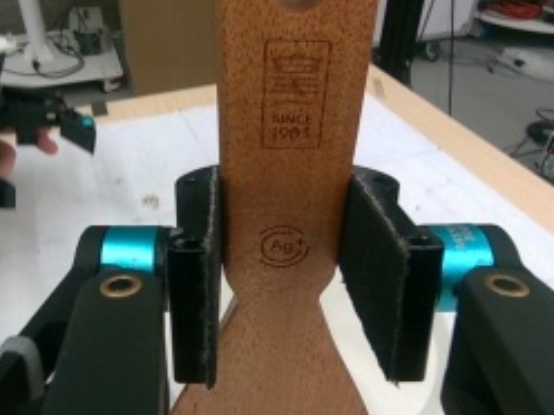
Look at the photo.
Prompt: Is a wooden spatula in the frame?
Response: Yep.

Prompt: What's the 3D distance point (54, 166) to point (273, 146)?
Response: 495 millimeters.

